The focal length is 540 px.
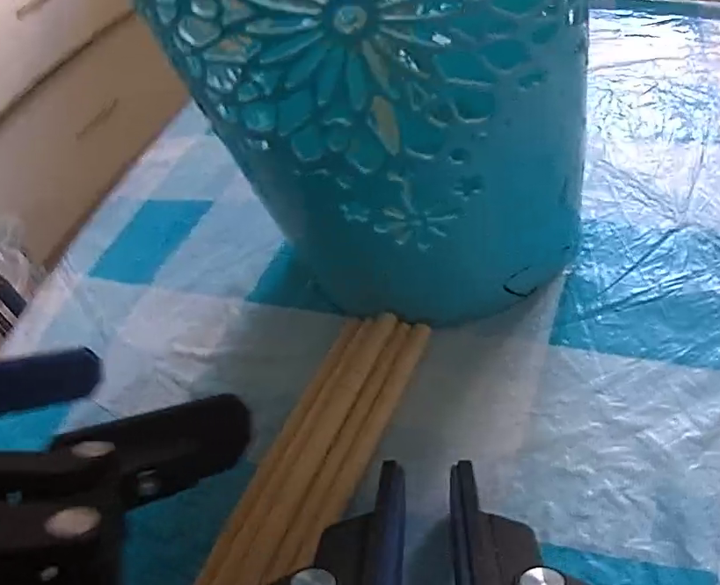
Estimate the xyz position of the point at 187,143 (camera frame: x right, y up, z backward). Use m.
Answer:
(-0.106, 0.092, -0.311)

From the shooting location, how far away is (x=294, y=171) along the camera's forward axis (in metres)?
0.125

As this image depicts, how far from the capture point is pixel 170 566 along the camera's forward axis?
13.3 centimetres

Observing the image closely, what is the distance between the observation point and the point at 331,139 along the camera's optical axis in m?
0.113

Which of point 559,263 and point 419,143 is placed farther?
point 559,263

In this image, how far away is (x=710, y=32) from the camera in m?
0.242

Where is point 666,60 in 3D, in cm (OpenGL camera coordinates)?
(15.5, 12.8, -23.3)

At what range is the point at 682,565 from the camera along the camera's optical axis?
0.306 ft

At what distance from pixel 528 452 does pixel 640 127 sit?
15.6cm

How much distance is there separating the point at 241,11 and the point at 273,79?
0.017 meters

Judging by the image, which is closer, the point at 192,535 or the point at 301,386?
the point at 192,535

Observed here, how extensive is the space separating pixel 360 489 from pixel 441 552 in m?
0.028

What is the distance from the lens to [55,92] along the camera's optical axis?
3.268ft

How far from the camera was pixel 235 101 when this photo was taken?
112 mm

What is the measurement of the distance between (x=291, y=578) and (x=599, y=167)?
18.1 centimetres

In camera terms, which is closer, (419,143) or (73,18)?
(419,143)

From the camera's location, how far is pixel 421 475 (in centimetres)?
13.1
